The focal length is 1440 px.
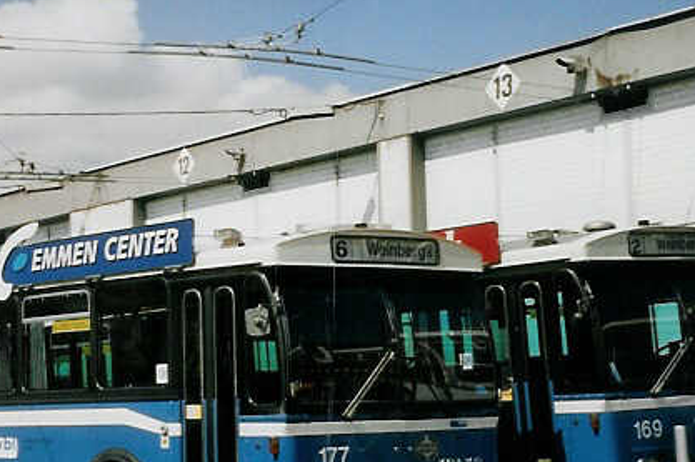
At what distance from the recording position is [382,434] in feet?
37.7

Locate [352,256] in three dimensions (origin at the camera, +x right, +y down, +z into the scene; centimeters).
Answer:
(4, 20, 1173)

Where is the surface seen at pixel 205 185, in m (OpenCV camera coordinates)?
(-3.09, -0.98, 31.28)

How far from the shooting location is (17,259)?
14.0 meters

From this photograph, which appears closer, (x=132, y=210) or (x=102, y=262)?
(x=102, y=262)

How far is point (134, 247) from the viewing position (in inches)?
492

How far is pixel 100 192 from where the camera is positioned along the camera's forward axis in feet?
111

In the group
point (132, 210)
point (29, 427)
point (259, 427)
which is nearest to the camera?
point (259, 427)

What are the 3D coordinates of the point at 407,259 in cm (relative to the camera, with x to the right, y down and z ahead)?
(50, 24, 1213)

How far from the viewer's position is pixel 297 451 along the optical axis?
1099 cm

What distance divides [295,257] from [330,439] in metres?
1.44

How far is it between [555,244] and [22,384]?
17.5 feet

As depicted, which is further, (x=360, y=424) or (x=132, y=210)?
(x=132, y=210)

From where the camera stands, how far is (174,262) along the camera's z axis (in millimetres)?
12049

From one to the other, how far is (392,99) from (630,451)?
14009 mm

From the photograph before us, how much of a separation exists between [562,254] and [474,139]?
11.6 meters

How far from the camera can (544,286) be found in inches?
546

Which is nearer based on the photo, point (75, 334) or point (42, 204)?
point (75, 334)

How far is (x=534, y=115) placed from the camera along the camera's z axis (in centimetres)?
2424

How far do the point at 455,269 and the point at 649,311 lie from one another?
217 cm

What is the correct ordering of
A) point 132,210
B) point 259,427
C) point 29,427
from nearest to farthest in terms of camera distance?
point 259,427 < point 29,427 < point 132,210

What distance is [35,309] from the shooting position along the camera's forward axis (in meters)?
13.6

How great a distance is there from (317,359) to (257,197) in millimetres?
18741
